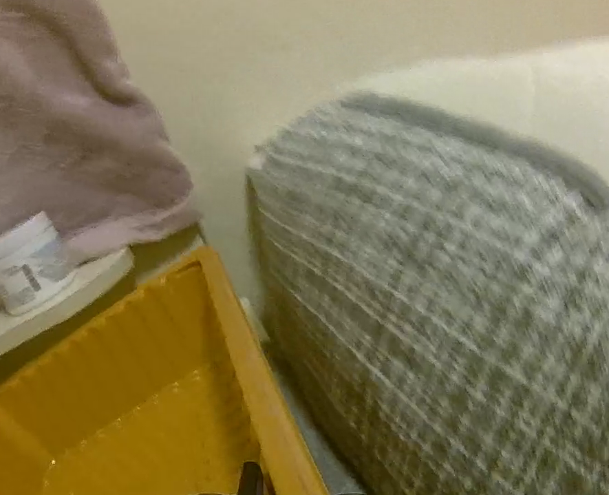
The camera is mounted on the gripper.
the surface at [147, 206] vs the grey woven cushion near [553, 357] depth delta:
27cm.
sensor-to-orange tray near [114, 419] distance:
31cm.
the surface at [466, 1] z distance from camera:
48cm.
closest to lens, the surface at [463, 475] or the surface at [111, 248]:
The surface at [463, 475].
